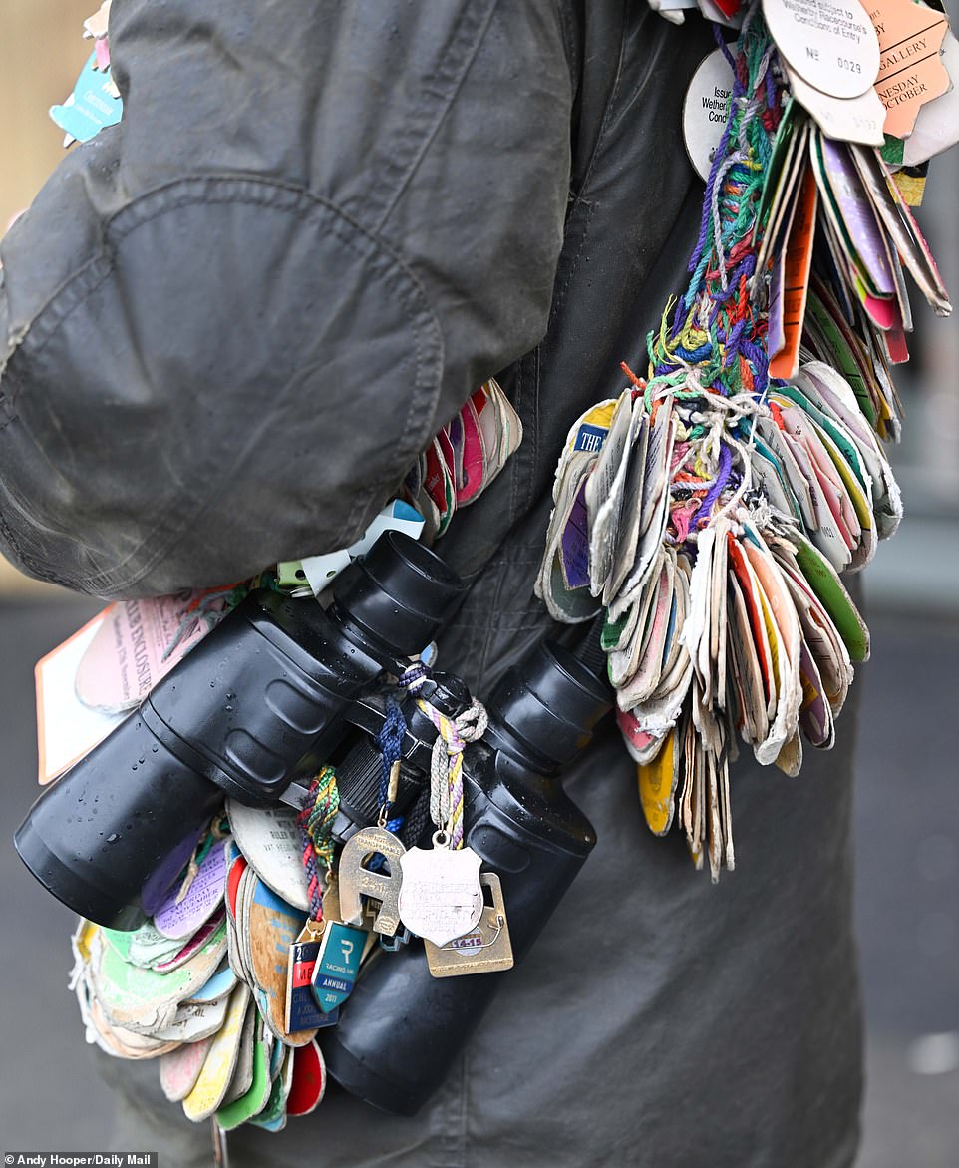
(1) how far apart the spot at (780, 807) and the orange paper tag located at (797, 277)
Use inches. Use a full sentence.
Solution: From the spot at (780, 807) to the orange paper tag located at (797, 277) it is 8.6 inches.
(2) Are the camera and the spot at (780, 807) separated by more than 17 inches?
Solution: Yep.
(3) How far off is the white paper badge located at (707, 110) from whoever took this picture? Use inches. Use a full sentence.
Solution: The depth of the white paper badge located at (707, 110) is 25.8 inches.
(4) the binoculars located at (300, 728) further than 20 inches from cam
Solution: Yep.
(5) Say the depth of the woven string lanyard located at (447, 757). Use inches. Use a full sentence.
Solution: From the viewpoint of this photo, the woven string lanyard located at (447, 757) is 25.8 inches away.
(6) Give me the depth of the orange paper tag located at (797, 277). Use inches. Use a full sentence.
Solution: The orange paper tag located at (797, 277) appears at a camera distance of 25.3 inches.
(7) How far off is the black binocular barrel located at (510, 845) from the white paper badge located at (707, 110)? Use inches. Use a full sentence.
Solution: The direct distance between the white paper badge located at (707, 110) and the black binocular barrel located at (510, 845) works out to 10.6 inches.
